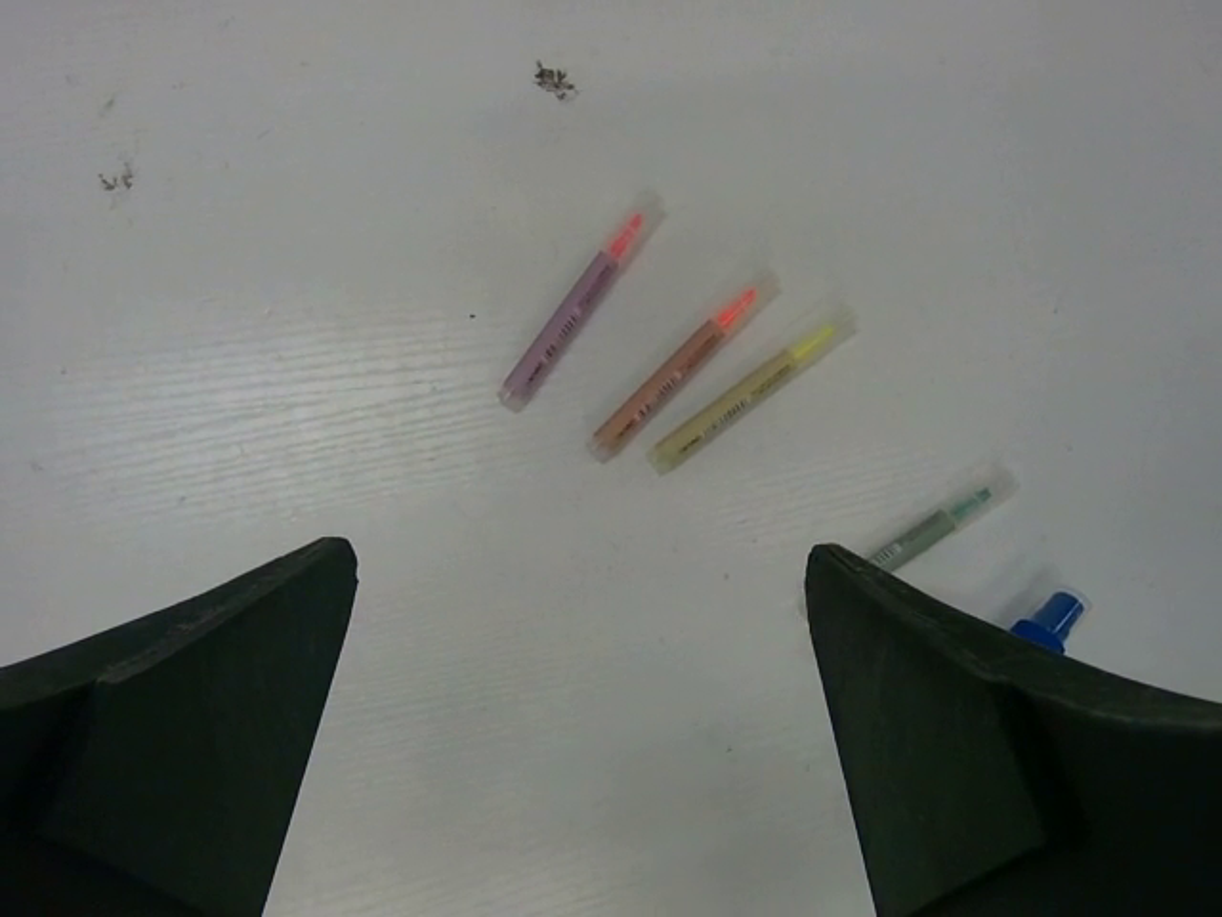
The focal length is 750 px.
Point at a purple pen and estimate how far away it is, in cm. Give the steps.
Pixel: (520, 386)
Opposite edges: (506, 405), (657, 197)
Apparent size = sqrt((657 - 506)^2 + (405 - 197)^2) = 257 px
Actual size ≈ 12.2 cm
Distance = focal length * actual size / apparent size = 750 * 12.2 / 257 = 35.6 cm
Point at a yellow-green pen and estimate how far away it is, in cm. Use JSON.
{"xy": [690, 438], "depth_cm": 32.7}
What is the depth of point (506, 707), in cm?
30.8
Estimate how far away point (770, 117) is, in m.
0.36
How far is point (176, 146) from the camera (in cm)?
32.5
